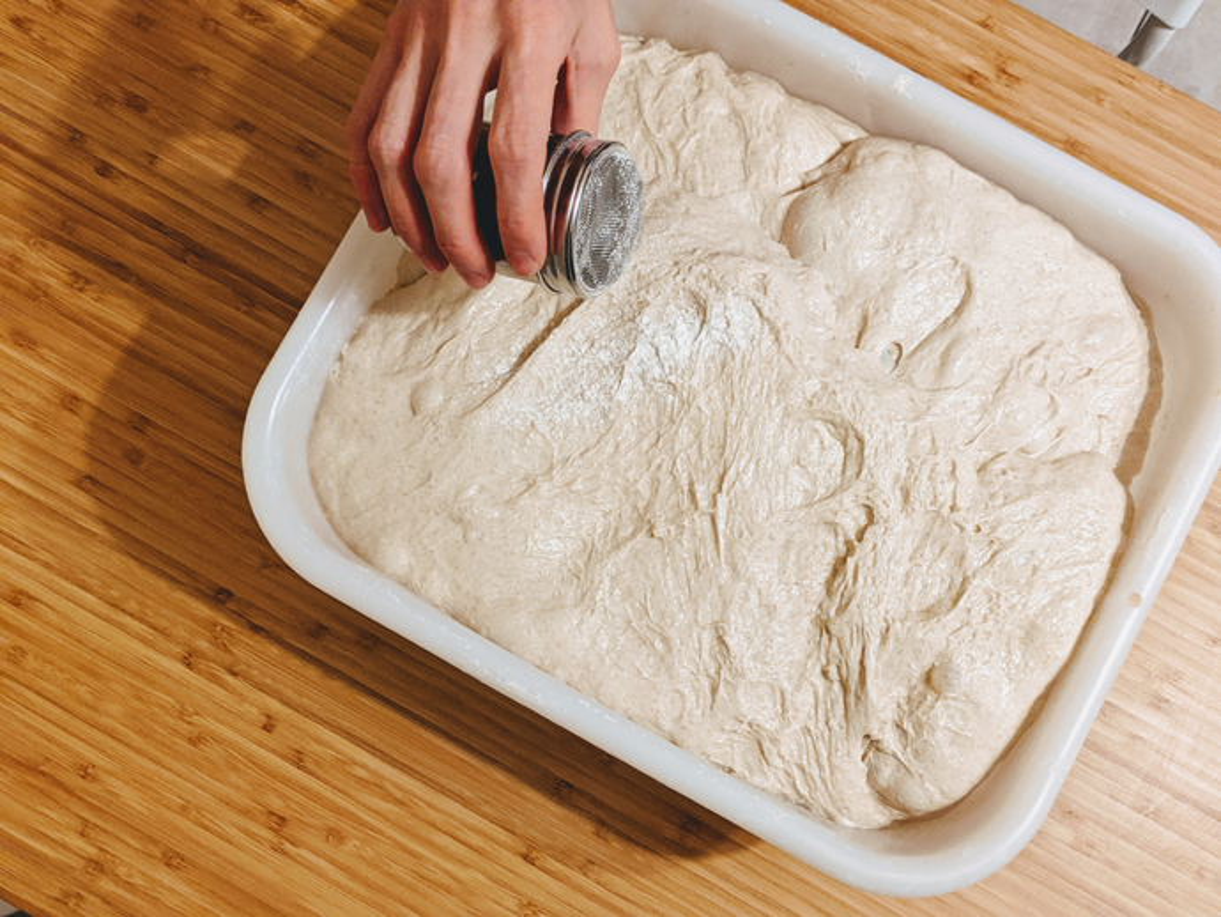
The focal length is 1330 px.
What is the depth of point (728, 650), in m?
0.59
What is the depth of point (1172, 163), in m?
0.68
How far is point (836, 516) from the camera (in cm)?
59.2
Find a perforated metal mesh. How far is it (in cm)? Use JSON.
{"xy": [607, 220], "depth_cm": 54.8}
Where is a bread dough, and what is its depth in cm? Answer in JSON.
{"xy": [763, 452], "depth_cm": 59.3}
